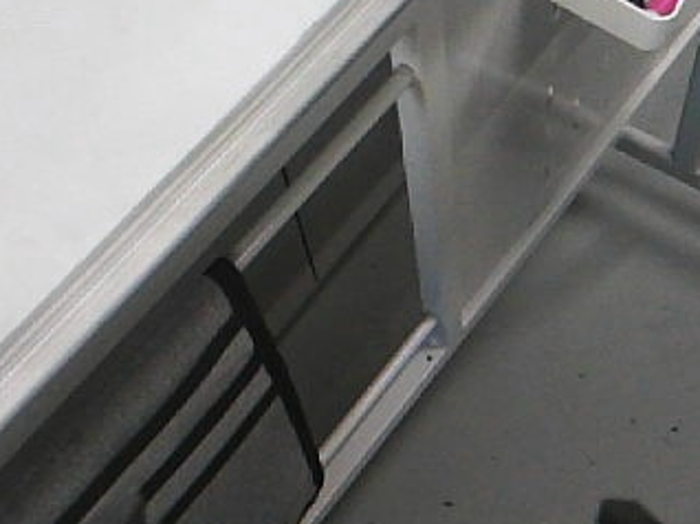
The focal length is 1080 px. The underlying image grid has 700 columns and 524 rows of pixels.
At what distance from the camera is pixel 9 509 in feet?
1.424

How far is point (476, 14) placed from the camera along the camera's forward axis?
0.561 meters

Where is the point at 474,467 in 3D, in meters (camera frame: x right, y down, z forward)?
(0.133, 0.219, 1.152)

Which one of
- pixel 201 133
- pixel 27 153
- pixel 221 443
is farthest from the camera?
pixel 221 443

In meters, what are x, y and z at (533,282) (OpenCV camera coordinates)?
(0.214, 0.024, 1.258)

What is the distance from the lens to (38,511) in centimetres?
44.6

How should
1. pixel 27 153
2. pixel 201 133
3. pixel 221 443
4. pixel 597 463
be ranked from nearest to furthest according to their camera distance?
1. pixel 27 153
2. pixel 201 133
3. pixel 221 443
4. pixel 597 463

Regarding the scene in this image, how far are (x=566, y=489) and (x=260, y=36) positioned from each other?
0.853 meters

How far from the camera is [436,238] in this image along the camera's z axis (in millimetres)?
655

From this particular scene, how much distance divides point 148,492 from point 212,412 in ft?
0.151

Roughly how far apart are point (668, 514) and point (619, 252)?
0.313 metres

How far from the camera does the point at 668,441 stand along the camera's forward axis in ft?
3.755

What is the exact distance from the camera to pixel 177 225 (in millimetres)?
364

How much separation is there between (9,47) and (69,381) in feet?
0.378

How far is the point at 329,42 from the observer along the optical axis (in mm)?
394

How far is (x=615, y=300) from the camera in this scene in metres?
1.235

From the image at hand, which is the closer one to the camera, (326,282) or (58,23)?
(58,23)

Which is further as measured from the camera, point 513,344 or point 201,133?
point 513,344

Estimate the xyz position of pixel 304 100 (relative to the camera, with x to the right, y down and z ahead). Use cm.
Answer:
(-1.6, -5.8, 38.9)

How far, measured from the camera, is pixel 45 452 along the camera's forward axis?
0.437 metres

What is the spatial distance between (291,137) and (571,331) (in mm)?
865

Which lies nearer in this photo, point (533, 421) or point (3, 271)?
point (3, 271)

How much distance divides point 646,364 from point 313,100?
883mm
